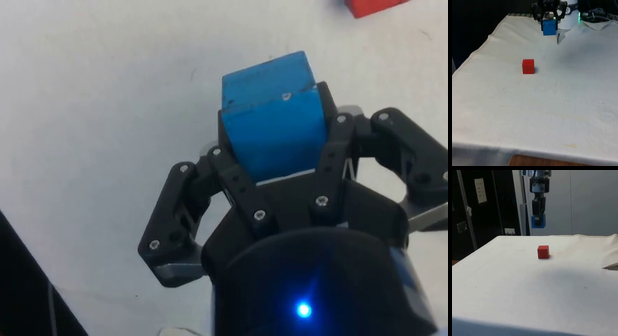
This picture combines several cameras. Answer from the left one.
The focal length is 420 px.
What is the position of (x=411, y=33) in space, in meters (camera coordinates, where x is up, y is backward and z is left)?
(0.136, -0.410, -0.178)

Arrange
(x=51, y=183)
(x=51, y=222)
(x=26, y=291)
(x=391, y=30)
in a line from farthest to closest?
1. (x=26, y=291)
2. (x=51, y=222)
3. (x=51, y=183)
4. (x=391, y=30)

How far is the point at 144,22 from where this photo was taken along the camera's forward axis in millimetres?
416

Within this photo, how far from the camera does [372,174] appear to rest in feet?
1.67

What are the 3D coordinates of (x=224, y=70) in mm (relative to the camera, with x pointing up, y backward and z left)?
(108, -441, 0)

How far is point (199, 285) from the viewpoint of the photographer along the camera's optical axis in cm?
65.0

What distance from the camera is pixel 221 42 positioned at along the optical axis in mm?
424

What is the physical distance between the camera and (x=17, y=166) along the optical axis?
53.0 centimetres

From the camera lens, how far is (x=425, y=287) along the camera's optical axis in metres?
0.63

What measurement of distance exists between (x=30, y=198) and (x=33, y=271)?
0.15m

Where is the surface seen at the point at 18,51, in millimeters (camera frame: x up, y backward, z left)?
(127, -441, 213)

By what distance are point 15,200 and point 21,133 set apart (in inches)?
4.32

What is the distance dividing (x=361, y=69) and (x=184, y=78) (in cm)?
18.2

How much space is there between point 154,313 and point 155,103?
1.263 ft

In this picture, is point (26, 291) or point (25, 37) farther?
point (26, 291)

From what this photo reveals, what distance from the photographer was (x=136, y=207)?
561mm

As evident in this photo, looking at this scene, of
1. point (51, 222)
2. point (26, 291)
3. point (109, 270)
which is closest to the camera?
point (51, 222)

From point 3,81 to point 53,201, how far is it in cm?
16.8

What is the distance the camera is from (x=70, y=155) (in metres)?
0.52

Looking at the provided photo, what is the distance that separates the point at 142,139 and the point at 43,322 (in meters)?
0.42

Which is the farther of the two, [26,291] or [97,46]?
[26,291]

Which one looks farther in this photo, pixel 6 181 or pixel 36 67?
pixel 6 181

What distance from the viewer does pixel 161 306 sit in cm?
68.7
